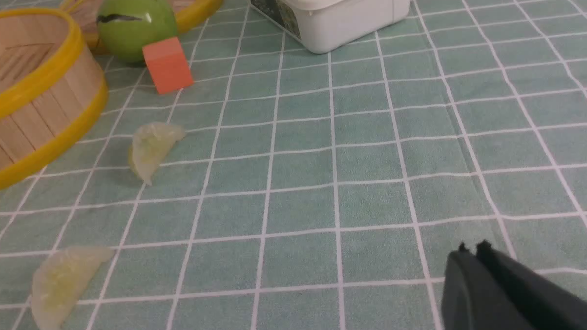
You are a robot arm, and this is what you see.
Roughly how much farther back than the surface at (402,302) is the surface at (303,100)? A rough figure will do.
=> 15 cm
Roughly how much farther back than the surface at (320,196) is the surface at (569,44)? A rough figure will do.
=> 9 cm
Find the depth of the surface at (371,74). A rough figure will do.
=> 40 cm
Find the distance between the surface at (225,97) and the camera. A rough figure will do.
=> 41 cm
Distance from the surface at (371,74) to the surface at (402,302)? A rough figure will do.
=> 23 cm
